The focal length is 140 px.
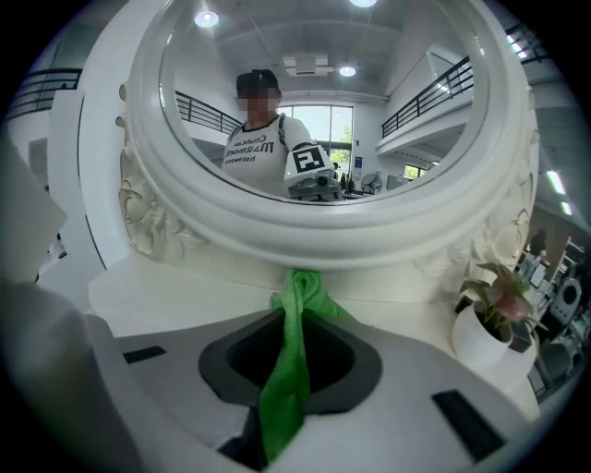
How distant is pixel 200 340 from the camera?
0.166ft

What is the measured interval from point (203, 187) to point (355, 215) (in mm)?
129

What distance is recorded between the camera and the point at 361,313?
0.135 meters

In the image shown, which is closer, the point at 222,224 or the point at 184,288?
the point at 222,224

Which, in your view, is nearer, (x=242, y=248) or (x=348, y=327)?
(x=348, y=327)

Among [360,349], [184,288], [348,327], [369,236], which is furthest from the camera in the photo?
[184,288]

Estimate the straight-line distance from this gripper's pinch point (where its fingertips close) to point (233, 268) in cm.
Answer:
8.2

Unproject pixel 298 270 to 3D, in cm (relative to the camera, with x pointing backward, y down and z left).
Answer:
(-11.8, 2.7, -0.3)

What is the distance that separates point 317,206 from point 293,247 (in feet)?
0.128

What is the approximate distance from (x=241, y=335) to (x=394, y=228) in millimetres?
122

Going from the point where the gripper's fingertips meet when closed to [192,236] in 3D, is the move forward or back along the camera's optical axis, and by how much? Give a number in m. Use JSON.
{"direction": "forward", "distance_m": 0.037}

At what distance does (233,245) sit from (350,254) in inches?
3.98

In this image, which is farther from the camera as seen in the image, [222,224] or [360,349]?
[222,224]

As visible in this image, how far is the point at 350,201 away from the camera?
0.380 feet

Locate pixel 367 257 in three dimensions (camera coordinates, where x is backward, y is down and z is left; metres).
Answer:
(-0.103, 0.015, -0.058)

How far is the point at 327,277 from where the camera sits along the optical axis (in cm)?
13.6

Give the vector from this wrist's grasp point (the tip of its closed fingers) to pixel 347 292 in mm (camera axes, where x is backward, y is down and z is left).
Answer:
(-33, 5, -63)

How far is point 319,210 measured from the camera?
10.8 centimetres

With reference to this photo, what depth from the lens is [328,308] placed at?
111 millimetres

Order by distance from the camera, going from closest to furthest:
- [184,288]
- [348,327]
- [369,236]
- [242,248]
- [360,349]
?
[360,349] < [348,327] < [369,236] < [242,248] < [184,288]

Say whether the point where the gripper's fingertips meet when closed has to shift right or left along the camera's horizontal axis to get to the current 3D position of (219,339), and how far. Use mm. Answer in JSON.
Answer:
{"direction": "left", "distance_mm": 30}

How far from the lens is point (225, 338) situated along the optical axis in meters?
0.057

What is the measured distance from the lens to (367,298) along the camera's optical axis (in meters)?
0.139

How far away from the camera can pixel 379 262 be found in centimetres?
10.4

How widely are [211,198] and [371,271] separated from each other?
0.161 meters

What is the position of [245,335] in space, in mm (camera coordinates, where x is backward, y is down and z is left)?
(-63, 51, 26)

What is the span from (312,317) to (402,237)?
91mm
